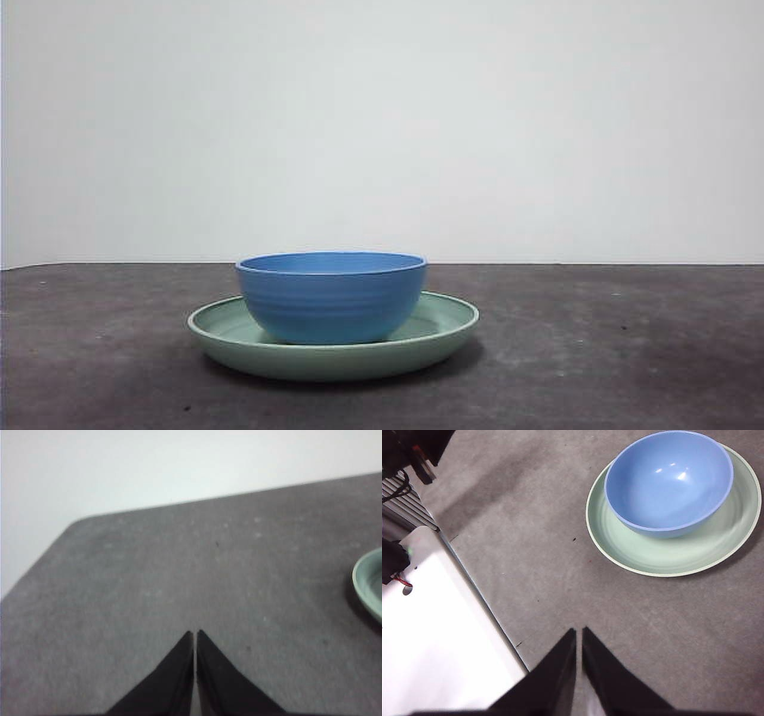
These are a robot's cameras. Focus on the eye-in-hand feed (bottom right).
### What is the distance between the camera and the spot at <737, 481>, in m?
0.335 meters

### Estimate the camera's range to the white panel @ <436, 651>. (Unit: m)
0.370 meters

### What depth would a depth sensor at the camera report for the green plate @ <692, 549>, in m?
0.309 meters

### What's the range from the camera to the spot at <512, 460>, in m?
0.472 meters

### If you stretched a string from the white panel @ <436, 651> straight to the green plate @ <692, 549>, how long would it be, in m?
0.357 meters

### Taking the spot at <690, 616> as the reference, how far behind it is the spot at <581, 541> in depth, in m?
0.080 meters

